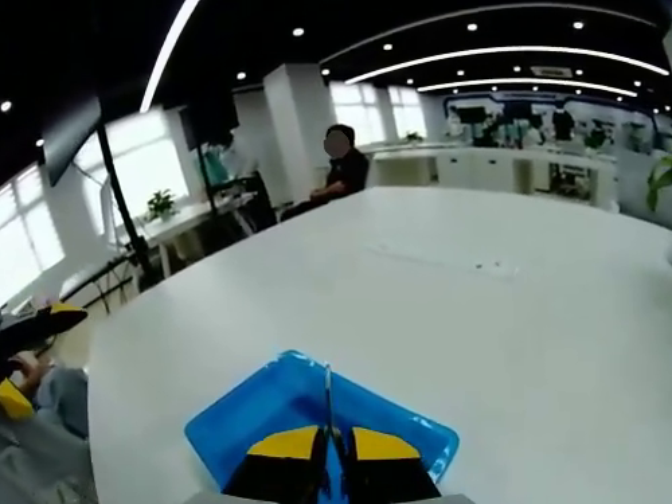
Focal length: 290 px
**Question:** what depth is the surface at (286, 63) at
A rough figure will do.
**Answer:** ~337 cm

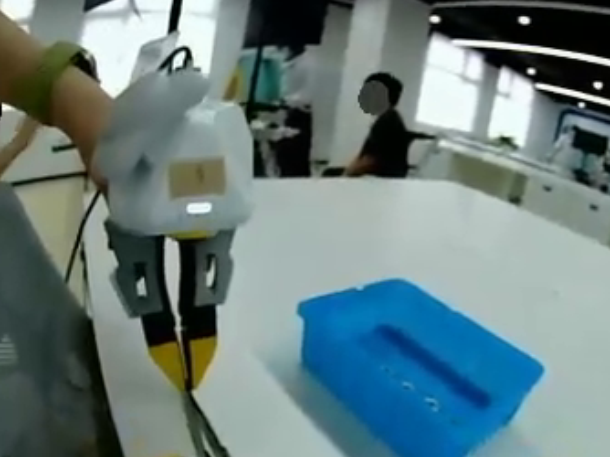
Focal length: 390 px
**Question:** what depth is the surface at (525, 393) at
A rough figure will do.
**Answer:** ~21 cm

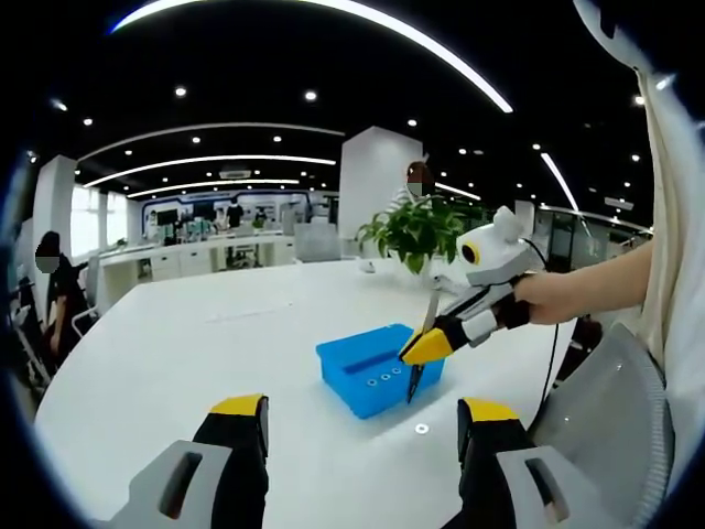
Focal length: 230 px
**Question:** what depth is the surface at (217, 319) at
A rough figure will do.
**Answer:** ~49 cm

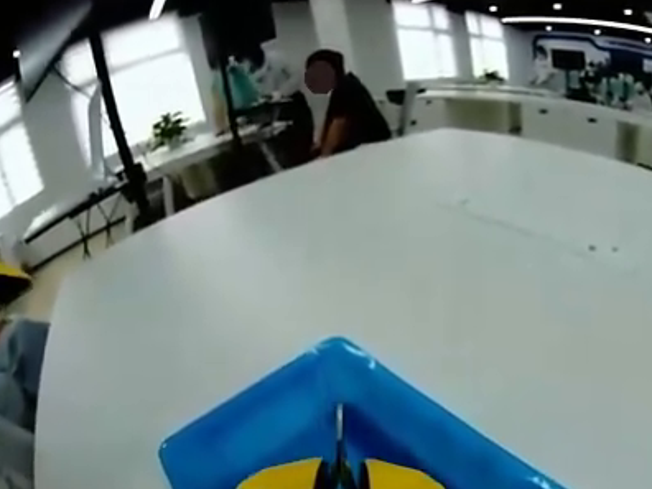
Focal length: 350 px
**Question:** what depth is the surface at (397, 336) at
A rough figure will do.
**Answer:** ~26 cm

